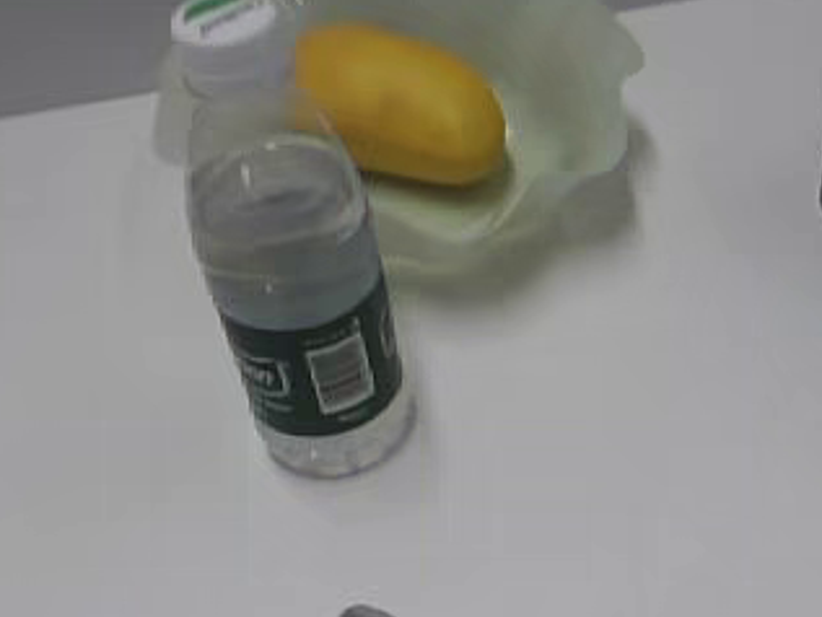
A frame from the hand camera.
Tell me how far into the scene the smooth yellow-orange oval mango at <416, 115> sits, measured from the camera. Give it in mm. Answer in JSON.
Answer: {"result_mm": 557}
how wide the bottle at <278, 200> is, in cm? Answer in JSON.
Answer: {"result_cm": 5.6}
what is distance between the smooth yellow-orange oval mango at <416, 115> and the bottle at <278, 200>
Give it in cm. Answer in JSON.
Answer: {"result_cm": 17.4}
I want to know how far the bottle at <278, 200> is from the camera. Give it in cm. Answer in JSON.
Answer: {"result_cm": 40.0}
